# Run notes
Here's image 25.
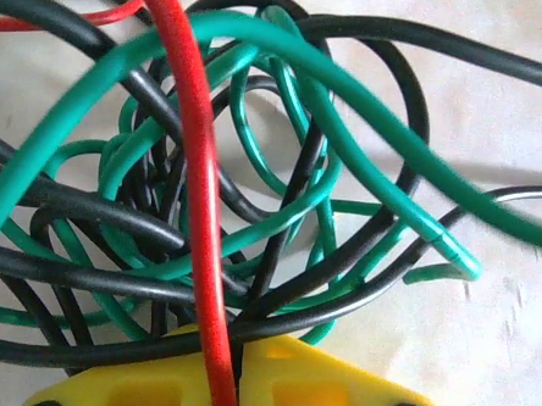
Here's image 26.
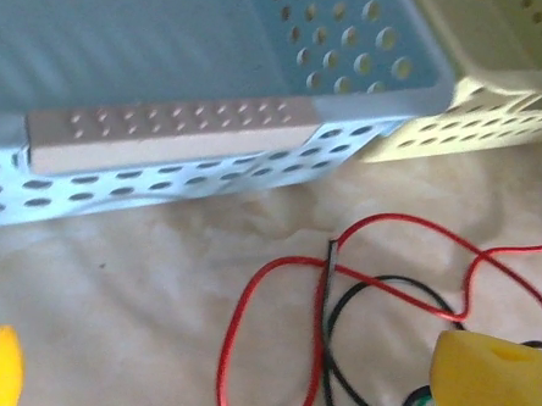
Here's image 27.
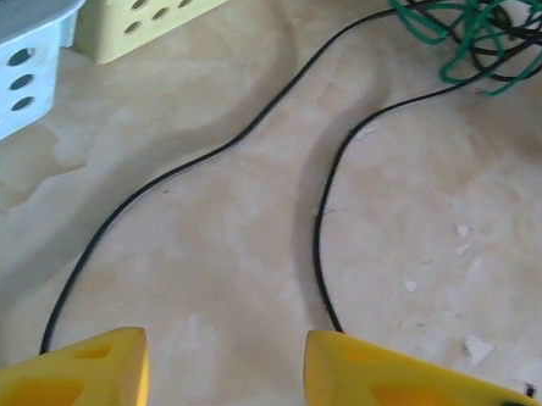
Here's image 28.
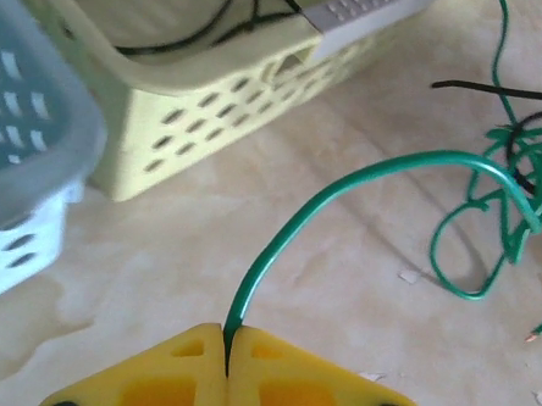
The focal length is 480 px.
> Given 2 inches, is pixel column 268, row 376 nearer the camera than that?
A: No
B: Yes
A
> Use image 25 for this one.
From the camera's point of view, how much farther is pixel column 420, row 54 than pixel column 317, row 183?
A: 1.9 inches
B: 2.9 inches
A
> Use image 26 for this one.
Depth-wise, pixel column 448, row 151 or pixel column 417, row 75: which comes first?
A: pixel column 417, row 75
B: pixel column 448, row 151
A
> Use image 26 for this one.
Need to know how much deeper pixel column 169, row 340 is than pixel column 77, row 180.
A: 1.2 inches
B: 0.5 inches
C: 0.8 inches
A
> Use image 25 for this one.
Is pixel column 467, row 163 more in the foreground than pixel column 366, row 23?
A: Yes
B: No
B
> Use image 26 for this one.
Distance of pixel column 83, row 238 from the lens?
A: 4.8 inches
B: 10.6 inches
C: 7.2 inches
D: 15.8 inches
C
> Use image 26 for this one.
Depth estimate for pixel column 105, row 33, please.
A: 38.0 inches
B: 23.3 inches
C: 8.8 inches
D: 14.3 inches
C
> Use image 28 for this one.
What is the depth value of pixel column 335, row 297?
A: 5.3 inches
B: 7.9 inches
B
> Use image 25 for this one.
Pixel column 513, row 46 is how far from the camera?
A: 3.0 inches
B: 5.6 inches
B
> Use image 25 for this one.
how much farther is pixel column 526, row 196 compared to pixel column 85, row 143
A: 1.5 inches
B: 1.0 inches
B
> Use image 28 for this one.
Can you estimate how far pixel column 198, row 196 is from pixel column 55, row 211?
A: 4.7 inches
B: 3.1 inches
B
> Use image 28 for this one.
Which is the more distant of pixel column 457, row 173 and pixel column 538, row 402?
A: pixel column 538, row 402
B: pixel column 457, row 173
B
